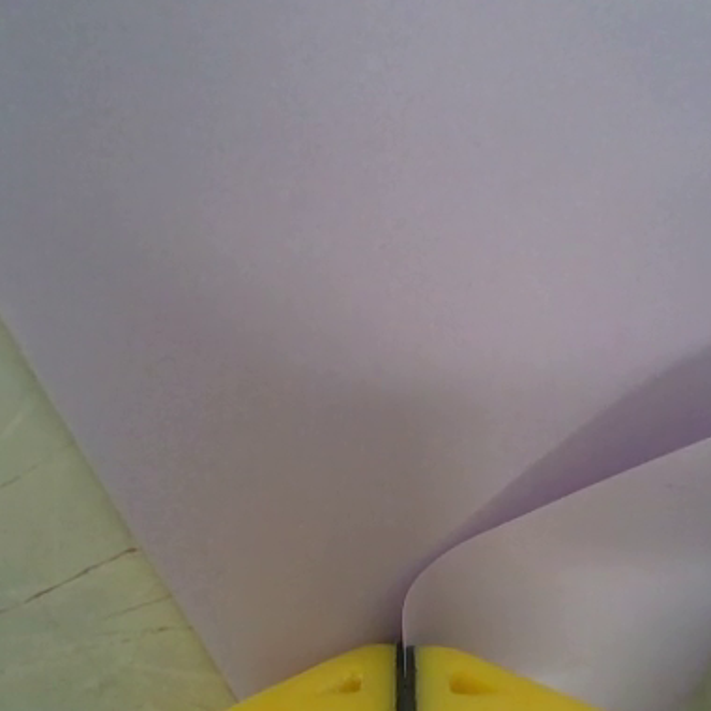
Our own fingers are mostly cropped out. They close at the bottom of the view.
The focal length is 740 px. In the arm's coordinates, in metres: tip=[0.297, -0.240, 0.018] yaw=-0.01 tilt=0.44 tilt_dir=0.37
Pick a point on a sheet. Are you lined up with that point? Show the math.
Sheet: at (375, 296)
Going straight down, the gripper lands at: (401, 679)
Error right in the image ≈ -0.003 m
Error up in the image ≈ 0.050 m
Image right, in the arm's axes = (cos(yaw), sin(yaw)) = (cos(-0.01), sin(-0.01)) = (1.000, -0.010)
Image up, in the arm's axes = (-sin(yaw), cos(yaw)) = (0.010, 1.000)
Move = error right · image right + error up · image up = -0.003 · (1.000, -0.010) + 0.050 · (0.010, 1.000) = (-0.003, 0.050) m
Target = tip + move = (0.297, -0.240) + (-0.003, 0.050) = (0.294, -0.190) m
Distance to move = √((-0.003)² + 0.050²) = 0.050 m
Lined up (within 0.02 m)? 0.050 ≥ 0.02, so no
